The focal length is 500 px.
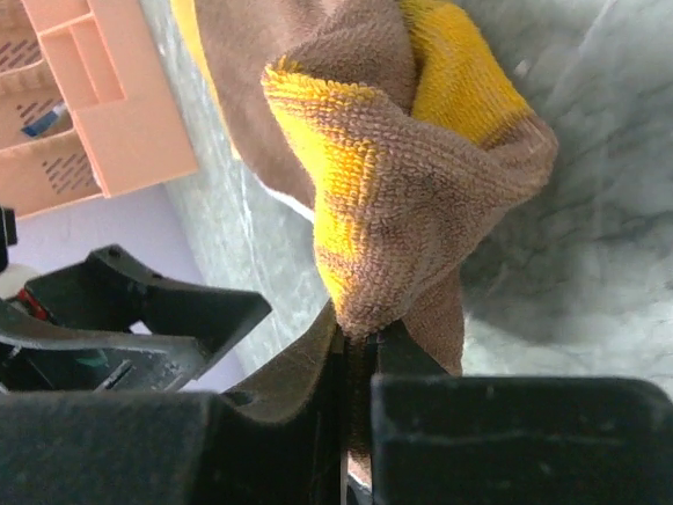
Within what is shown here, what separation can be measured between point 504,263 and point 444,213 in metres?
0.07

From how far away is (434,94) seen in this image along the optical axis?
12.5 cm

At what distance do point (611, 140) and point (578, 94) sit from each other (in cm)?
1.4

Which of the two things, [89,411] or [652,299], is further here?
[652,299]

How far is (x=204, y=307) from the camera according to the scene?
293mm

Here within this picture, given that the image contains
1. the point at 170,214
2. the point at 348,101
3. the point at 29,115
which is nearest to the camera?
the point at 348,101

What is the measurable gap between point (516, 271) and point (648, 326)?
0.05 metres

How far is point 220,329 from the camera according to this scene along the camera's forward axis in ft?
0.96

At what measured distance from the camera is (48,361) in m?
0.25

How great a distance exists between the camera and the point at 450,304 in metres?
0.15

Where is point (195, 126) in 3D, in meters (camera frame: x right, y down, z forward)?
(-0.130, -0.117, 0.480)

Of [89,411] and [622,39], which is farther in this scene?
[622,39]

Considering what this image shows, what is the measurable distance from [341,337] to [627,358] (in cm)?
8.8

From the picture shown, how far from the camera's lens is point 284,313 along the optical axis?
45.6 cm

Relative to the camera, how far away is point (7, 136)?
67.5 cm

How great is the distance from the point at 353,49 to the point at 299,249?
24.0 cm

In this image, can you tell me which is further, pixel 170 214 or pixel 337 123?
pixel 170 214

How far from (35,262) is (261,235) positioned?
0.49 m

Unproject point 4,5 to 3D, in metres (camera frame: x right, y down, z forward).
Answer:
(-0.388, -0.290, 0.622)

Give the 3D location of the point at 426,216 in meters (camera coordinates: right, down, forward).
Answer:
(0.020, -0.008, 0.107)

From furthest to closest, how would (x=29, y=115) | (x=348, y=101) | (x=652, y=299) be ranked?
(x=29, y=115) → (x=652, y=299) → (x=348, y=101)

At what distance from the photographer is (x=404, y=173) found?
0.10m

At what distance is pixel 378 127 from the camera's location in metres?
0.10
